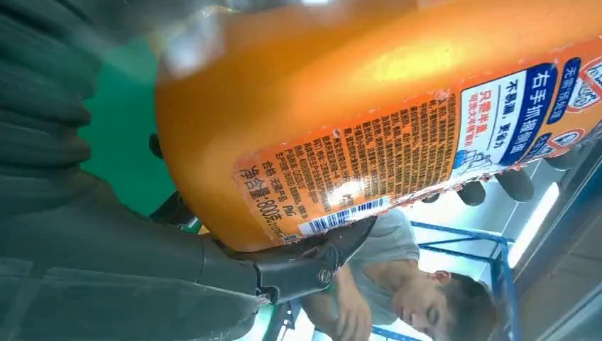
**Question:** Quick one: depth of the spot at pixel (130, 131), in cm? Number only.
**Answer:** 31

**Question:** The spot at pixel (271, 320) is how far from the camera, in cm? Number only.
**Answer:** 75

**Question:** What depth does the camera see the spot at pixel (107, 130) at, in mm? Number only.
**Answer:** 285

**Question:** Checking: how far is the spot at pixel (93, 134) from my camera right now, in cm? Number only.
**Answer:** 27

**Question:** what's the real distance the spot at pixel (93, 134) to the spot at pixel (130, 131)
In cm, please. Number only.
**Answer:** 4

